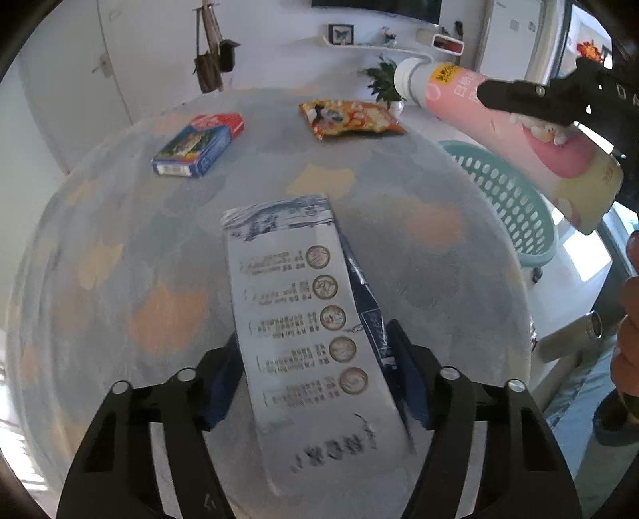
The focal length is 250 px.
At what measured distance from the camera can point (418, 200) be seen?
165 mm

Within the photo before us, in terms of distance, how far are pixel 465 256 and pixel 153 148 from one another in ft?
1.02

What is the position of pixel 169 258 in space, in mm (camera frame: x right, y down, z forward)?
(-96, -3, 136)

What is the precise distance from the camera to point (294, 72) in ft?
4.39

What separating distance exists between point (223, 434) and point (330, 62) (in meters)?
1.97

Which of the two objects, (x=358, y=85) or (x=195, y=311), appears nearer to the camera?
(x=195, y=311)

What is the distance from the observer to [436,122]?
1.69 metres

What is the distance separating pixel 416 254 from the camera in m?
0.14

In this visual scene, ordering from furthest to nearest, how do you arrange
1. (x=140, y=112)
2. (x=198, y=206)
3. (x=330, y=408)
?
(x=140, y=112) > (x=198, y=206) > (x=330, y=408)

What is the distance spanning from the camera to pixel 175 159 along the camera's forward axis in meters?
0.16

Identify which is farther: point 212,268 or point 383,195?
point 383,195

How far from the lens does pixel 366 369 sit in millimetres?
84

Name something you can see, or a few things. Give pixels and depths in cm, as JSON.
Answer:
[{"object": "long white milk carton", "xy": [312, 319], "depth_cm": 9.3}, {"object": "tablecloth", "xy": [120, 260], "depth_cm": 13.4}]

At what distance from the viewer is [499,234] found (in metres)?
0.15

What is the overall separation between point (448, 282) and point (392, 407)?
8.5 centimetres

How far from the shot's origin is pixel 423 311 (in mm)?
122

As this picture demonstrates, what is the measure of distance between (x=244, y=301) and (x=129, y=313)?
0.295 ft

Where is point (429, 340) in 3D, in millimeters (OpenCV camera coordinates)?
(57, 40, 114)
